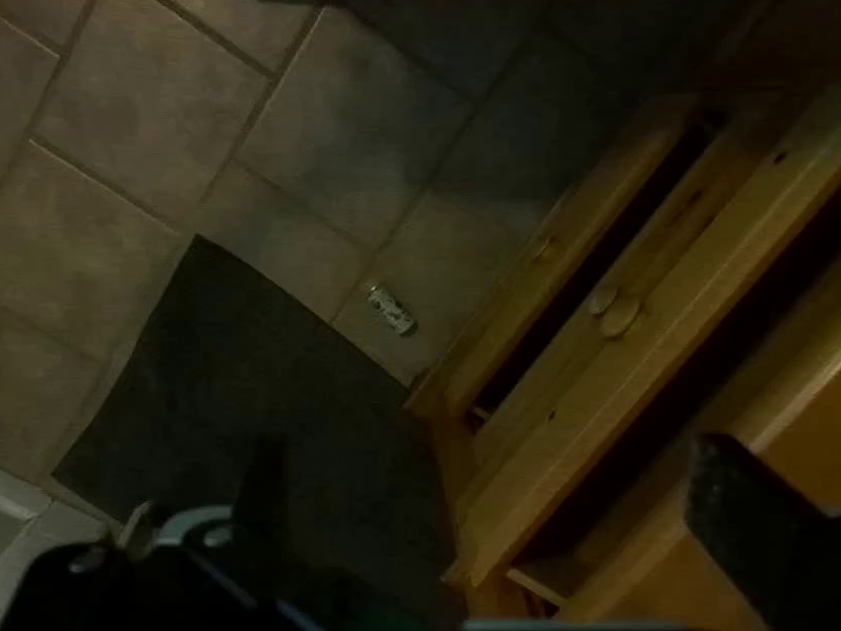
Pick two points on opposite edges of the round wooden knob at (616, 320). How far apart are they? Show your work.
Real size ≈ 4.4 cm
Endpoints: (603, 337), (634, 298)
Apparent size = √((634 - 603)² + (337 - 298)²) = 50 px
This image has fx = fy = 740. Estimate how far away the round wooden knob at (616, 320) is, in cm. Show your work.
Distance from the camera = focal length × real size / apparent size = 740 × 4.4 / 50 = 65.1 cm
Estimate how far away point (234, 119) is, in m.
1.28
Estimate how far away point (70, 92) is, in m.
1.28
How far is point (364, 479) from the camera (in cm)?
148.4
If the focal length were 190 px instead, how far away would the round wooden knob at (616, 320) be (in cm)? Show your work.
Distance from the camera = focal length × real size / apparent size = 190 × 4.4 / 50 = 16.7 cm
